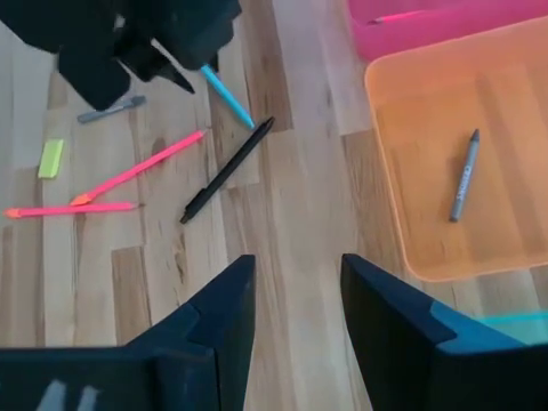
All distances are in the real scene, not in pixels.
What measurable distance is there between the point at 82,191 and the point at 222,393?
42.2 cm

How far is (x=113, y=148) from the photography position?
42.6 centimetres

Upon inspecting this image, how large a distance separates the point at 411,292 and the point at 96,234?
0.402m

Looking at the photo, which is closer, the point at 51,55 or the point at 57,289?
the point at 57,289

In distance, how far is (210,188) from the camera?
0.386 meters

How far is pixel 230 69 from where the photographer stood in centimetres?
41.5

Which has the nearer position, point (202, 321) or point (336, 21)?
point (202, 321)

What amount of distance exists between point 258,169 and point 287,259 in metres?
0.098

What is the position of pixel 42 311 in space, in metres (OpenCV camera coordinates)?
(-0.258, 0.118, 0.405)

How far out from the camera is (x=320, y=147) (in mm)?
377

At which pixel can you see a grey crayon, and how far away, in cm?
(465, 177), 33.5 cm

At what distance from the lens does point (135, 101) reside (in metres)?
0.432

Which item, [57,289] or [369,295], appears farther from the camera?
[57,289]

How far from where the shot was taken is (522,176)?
1.091ft

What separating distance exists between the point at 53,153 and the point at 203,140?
19.4cm

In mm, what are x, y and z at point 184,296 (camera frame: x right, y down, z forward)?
(-92, 93, 376)

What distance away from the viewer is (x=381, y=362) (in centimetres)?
7.7

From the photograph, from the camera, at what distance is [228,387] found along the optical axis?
0.223 ft
